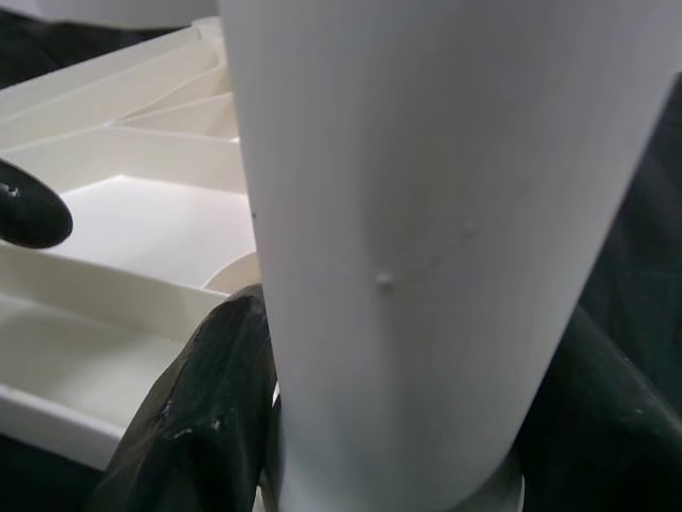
### Give me the direct distance from the spot at <430, 288> to the spot at <273, 333>. Give it in millimetres. Number only.
23

### From the camera's point of view, is the spot at <526, 21> more than 30 mm away? Return a boolean.
True

### Along the viewing direction, how far away is the spot at <524, 436>, in millimetres? Number only.
63

### how far away is the spot at <463, 160> from the camera in this shot
Give it in millimetres. Number only.
48

### Between the spot at <451, 197> and the spot at <154, 100>, which is further from where the shot was taken?
spot at <154, 100>

### Taking 100 mm as the threshold, is the spot at <430, 288> beyond it from the camera? Return a boolean.
False

### How much is the distance from the spot at <524, 436> to the spot at <526, 21>, in millimetres? Number only.
54

### how far away is the spot at <273, 333> from the camera in this shot
Give it in millimetres. Number only.
61

